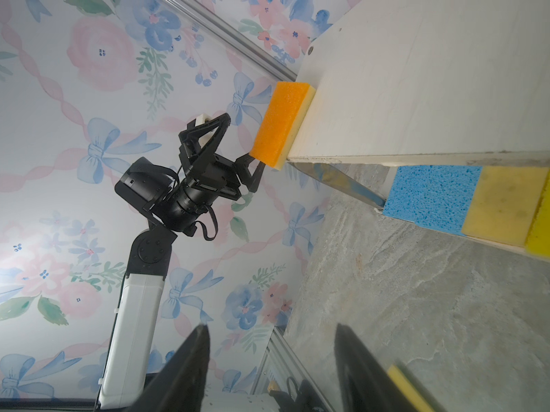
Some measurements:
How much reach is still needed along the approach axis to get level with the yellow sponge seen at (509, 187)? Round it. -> 23 centimeters
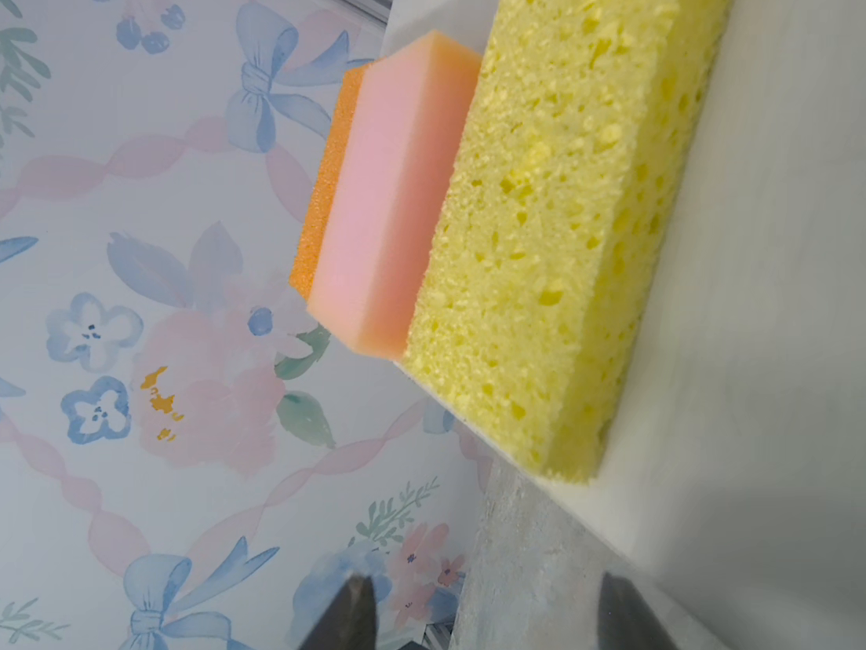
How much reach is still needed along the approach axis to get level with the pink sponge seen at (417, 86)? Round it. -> 12 centimeters
